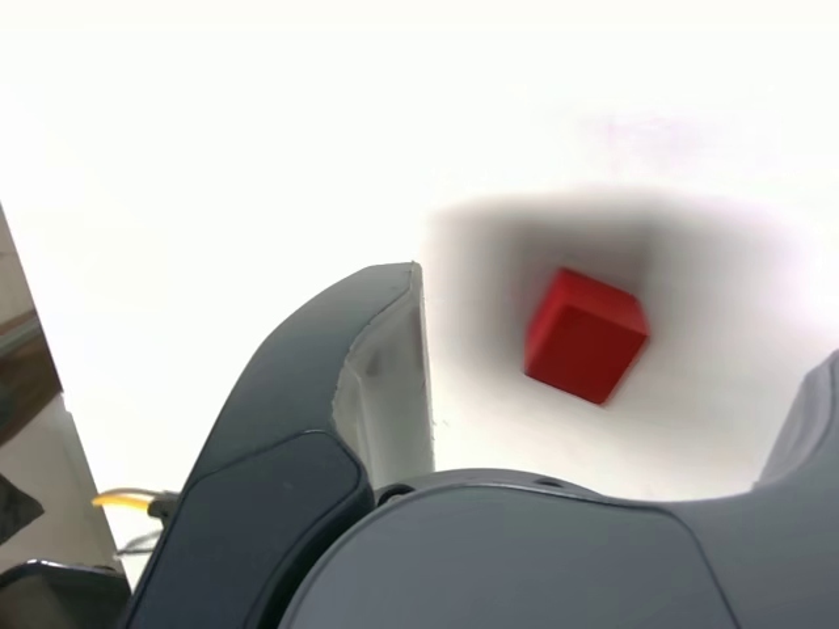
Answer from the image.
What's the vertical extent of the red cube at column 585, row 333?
3.9 centimetres
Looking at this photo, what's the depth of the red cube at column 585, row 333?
21.4 centimetres
